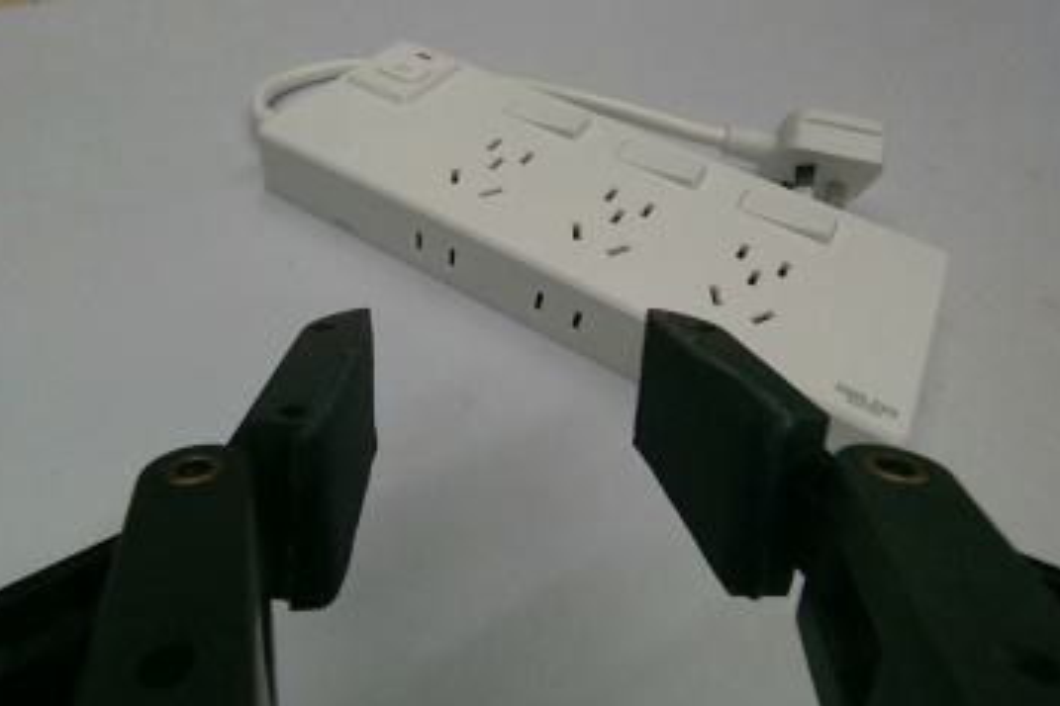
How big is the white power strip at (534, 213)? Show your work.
Physical size ~ 21.1 cm
Opposite edges: (281, 113), (922, 367)
Size in the image = sqrt((922 - 281)**2 + (367 - 113)**2) = 689 px
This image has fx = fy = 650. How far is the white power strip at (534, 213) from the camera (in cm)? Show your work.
Distance from the camera = focal length * physical size / size in the image = 650 * 21.1 / 689 = 19.9 cm
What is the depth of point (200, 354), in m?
0.186
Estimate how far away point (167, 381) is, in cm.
18.0
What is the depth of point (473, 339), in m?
0.196
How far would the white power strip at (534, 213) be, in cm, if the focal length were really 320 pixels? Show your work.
Distance from the camera = focal length * physical size / size in the image = 320 * 21.1 / 689 = 9.8 cm
